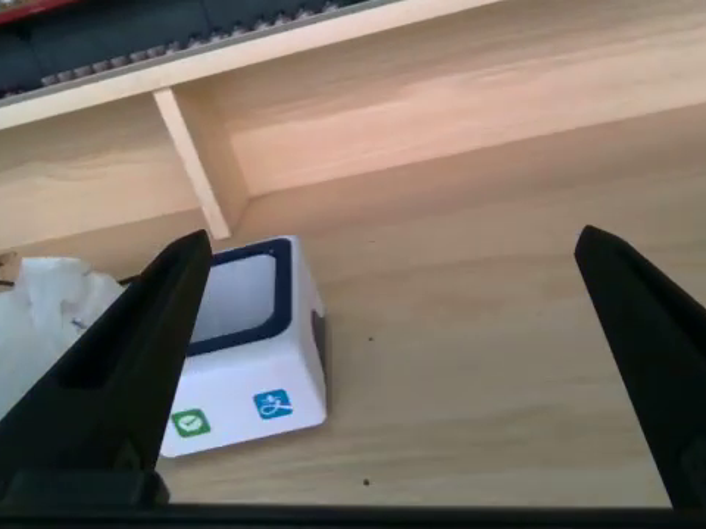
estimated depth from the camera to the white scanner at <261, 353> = 245 mm
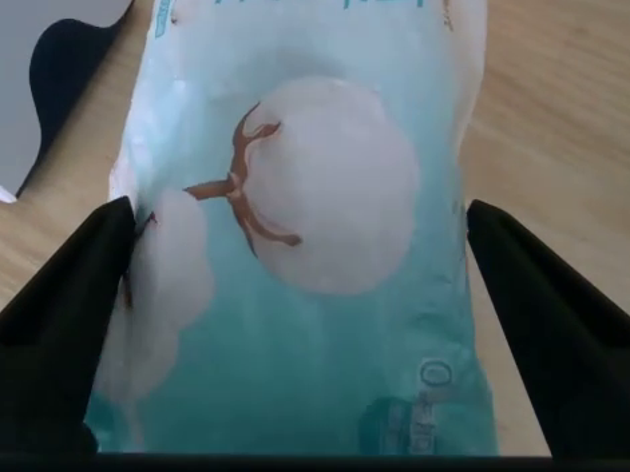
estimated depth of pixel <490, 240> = 113 mm
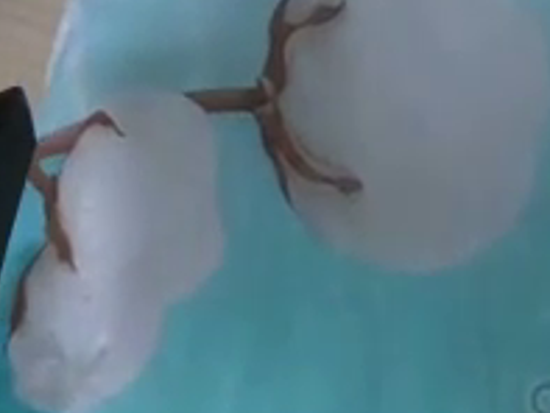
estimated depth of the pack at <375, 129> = 131 mm
